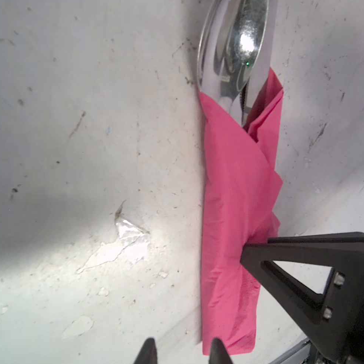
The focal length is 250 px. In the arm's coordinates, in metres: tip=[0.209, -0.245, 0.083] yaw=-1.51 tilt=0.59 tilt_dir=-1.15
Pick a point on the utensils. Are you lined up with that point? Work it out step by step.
Utensils: at (236, 49)
Where the gripper would land: (121, 274)
Error right in the picture ~ 0.068 m
Error up in the picture ~ 0.119 m
Picture right, in the arm's axes = (cos(yaw), sin(yaw)) = (cos(-1.51), sin(-1.51)) = (0.061, -0.998)
Picture up, in the arm's axes = (-sin(yaw), cos(yaw)) = (0.998, 0.061)
Move = error right * picture right + error up * picture up = 0.068 * (0.061, -0.998) + 0.119 * (0.998, 0.061) = (0.123, -0.061) m
New position = tip + move = (0.209, -0.245) + (0.123, -0.061) = (0.332, -0.306) m
Distance to move = sqrt(0.123**2 + (-0.061)**2) = 0.137 m
Lined up (within 0.02 m)? 0.137 >= 0.02, so no
